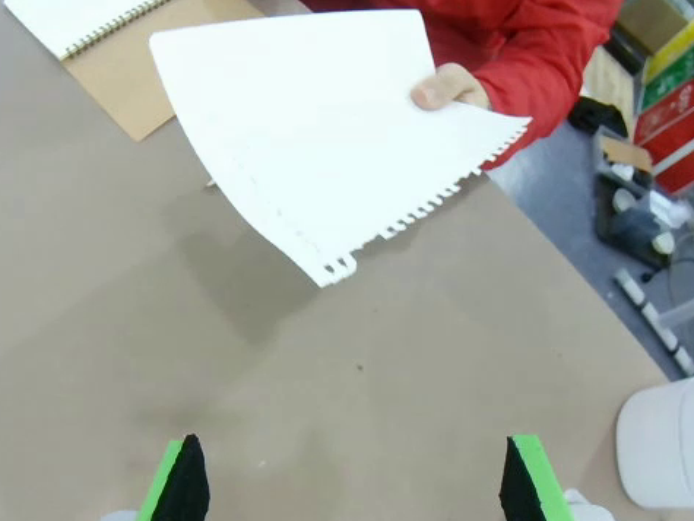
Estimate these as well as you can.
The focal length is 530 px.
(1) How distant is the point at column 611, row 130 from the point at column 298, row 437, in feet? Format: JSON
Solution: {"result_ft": 6.6}
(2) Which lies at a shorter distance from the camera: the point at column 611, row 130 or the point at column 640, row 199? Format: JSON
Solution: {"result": "point at column 640, row 199"}
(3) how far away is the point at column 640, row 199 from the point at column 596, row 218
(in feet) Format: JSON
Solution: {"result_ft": 0.6}
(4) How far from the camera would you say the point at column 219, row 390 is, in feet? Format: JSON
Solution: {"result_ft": 1.3}
